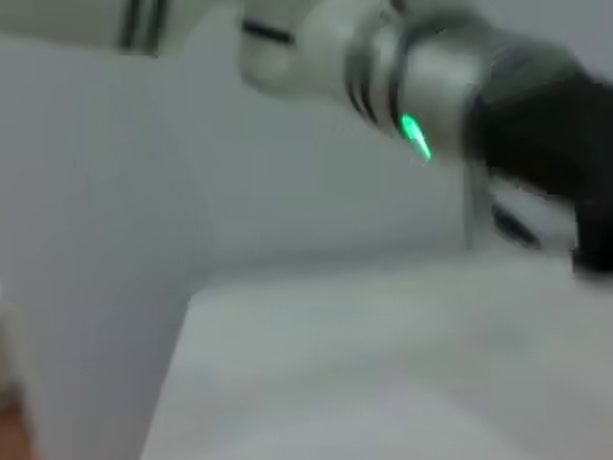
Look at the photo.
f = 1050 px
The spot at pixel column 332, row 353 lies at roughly 66 cm from the camera.
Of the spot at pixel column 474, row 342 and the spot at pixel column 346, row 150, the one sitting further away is the spot at pixel column 346, row 150.
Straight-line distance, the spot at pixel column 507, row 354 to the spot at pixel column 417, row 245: 19 cm.
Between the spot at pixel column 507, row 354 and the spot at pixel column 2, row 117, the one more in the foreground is the spot at pixel column 507, row 354.
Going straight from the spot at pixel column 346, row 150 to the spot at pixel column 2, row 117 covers 26 cm.
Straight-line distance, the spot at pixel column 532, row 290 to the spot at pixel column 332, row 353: 15 cm.
